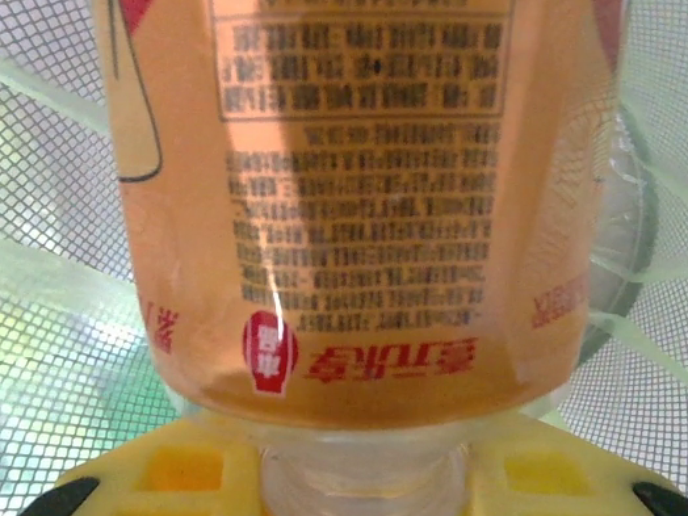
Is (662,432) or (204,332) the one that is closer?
(204,332)

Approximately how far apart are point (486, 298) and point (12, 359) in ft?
1.08

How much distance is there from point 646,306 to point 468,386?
0.26 metres

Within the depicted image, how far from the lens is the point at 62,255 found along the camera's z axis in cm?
30.2

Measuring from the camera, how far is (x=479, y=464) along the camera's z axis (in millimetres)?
70

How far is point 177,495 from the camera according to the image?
0.06 m

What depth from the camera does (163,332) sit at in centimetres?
6.8

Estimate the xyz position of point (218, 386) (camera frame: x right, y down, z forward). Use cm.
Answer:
(-1.5, 1.6, 6.5)

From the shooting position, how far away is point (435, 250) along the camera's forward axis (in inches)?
2.30

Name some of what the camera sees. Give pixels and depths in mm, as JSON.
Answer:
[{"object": "copper-and-red bottle", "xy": [360, 187], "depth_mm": 55}]

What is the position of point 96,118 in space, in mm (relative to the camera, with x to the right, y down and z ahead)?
(-140, -79, 292)

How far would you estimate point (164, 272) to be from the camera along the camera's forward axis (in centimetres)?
6.5

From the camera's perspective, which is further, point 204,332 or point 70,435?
point 70,435

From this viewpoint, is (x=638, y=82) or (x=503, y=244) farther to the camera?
(x=638, y=82)

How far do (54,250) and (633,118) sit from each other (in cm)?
33.0

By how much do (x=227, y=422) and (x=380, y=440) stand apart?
19mm

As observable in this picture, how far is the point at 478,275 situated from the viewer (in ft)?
0.20

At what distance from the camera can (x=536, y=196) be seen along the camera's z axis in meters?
0.06
